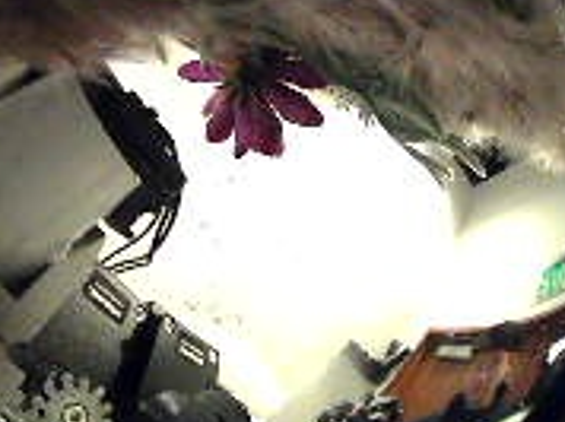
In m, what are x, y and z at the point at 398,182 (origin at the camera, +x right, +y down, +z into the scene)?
(0.866, -0.156, 1.814)

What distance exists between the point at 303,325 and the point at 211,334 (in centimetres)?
47.6

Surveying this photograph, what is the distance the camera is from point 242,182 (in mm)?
1377

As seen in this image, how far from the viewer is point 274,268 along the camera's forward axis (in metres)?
1.357

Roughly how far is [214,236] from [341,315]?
86.5 cm

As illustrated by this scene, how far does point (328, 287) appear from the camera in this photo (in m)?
1.456

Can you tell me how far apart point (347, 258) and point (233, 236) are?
698 millimetres

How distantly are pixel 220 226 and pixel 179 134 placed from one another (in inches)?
23.35

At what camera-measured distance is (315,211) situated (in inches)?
59.65

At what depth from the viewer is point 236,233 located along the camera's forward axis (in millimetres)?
1312

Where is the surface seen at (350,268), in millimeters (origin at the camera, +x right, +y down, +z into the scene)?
(409, 351, 1529)

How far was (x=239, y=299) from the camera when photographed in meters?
1.258

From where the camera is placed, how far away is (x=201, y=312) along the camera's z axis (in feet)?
3.864

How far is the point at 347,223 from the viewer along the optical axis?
5.192 ft

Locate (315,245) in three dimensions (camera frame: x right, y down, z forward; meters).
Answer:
(0.191, 0.201, 1.472)

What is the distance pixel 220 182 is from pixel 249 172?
18.0 cm

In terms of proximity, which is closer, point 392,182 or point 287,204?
point 287,204

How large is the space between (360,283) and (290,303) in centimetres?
45.5

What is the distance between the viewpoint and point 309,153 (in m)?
1.589
